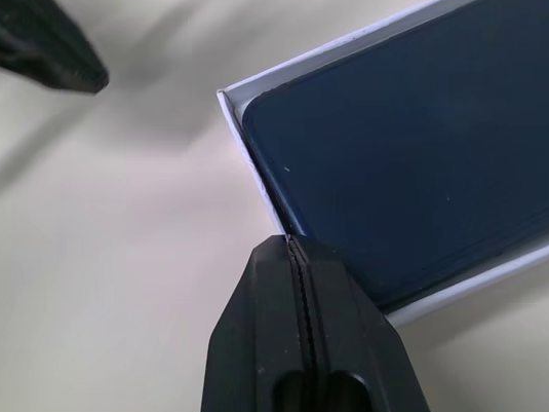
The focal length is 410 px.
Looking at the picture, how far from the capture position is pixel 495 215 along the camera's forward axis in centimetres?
9.7

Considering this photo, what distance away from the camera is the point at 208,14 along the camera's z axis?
191 mm

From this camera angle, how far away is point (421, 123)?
11.1cm

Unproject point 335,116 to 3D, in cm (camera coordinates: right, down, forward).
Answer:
(1.7, -2.5, 11.6)

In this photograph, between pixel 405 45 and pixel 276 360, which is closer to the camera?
pixel 276 360

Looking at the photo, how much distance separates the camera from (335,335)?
0.204 ft

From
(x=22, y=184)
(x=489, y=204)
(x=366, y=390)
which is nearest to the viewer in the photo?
(x=366, y=390)

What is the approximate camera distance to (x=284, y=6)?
0.186 meters

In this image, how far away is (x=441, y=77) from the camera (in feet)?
0.384

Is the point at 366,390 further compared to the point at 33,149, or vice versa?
the point at 33,149

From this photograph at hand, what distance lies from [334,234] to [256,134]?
3.8 centimetres

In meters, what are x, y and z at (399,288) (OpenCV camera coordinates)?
(0.028, 0.019, 0.093)

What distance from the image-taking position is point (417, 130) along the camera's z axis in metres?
0.110

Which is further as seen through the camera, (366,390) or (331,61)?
(331,61)

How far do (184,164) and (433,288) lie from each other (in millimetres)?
98

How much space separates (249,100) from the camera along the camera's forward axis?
135 millimetres

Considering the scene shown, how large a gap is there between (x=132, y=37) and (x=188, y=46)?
3.0 cm

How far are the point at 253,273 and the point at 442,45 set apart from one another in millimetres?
92

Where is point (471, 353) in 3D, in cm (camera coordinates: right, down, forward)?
(5.0, 3.8, 10.3)

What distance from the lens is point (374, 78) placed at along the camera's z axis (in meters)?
0.120

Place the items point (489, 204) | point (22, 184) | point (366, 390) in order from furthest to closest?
point (22, 184)
point (489, 204)
point (366, 390)

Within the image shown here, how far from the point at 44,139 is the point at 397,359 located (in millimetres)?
172

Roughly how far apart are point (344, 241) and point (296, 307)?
3.6 cm
